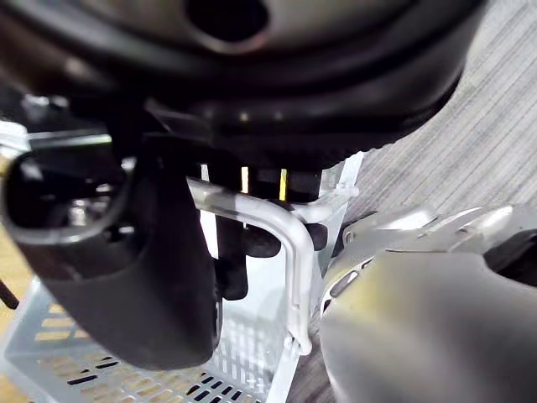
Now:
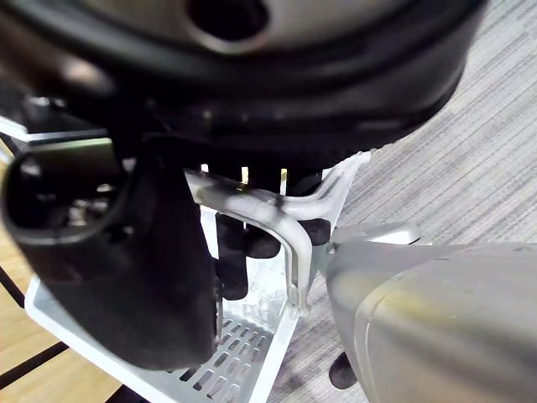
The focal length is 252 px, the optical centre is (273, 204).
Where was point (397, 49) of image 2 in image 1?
on the gripper
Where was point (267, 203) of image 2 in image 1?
moved
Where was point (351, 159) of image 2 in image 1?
on the gripper
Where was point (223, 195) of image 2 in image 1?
moved
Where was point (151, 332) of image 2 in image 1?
on the gripper
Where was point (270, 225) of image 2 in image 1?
moved
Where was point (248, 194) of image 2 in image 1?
moved
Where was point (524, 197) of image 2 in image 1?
out of view
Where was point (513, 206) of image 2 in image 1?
out of view
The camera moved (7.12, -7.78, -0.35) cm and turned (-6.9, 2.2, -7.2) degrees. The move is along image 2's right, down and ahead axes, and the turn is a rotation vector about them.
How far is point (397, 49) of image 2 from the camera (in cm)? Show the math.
Match in image 1: it moves with the camera, so can't triangulate
Depth by eye ~ 4.2 cm
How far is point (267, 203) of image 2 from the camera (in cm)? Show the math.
Match in image 1: it moved, so can't triangulate
Depth by eye ~ 7.2 cm
